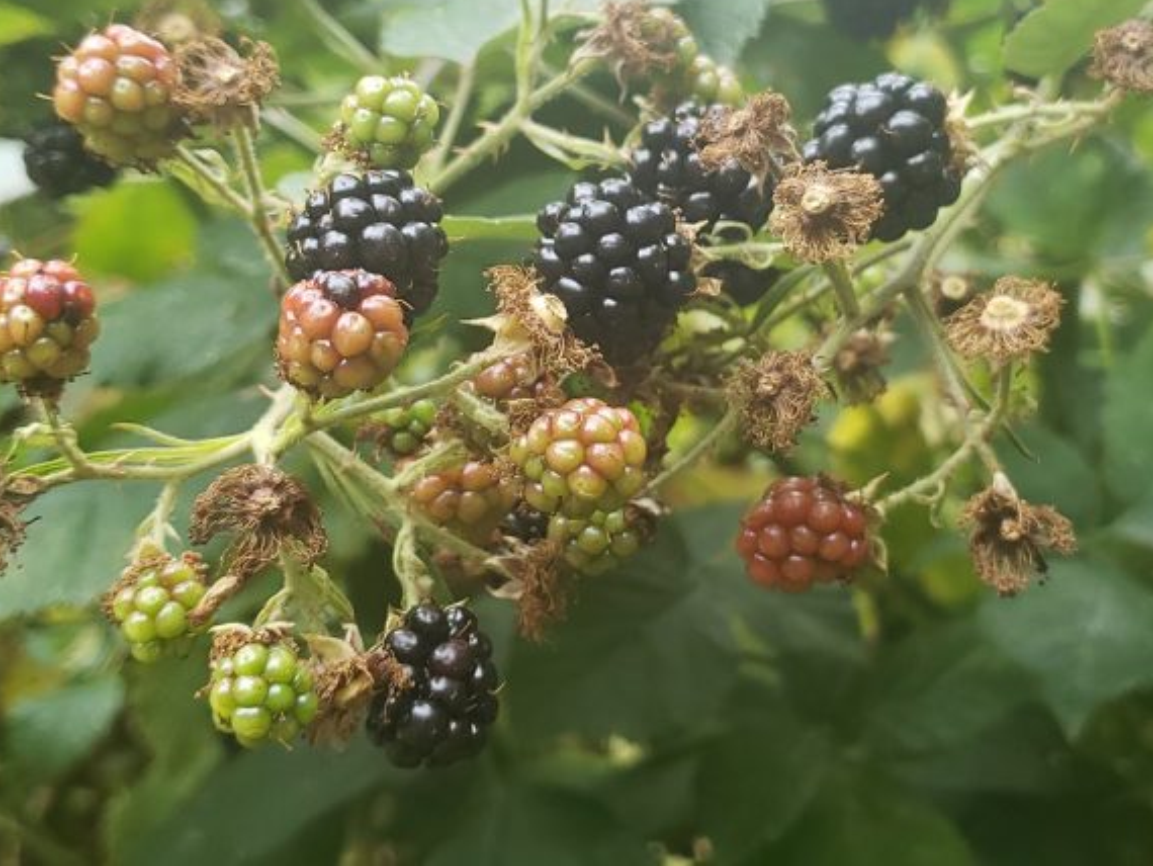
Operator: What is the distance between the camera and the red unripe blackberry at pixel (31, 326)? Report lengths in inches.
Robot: ~7.1 in
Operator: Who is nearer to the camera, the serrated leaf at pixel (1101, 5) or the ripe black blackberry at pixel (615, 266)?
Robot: the ripe black blackberry
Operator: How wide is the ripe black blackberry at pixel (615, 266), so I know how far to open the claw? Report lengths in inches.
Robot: ~0.8 in
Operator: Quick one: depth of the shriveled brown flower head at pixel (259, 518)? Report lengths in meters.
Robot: ~0.187 m
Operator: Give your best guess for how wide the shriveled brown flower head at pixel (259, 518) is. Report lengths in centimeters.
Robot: ~1.5 cm
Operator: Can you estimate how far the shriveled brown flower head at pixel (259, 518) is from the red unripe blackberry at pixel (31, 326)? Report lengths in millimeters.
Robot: ~32 mm
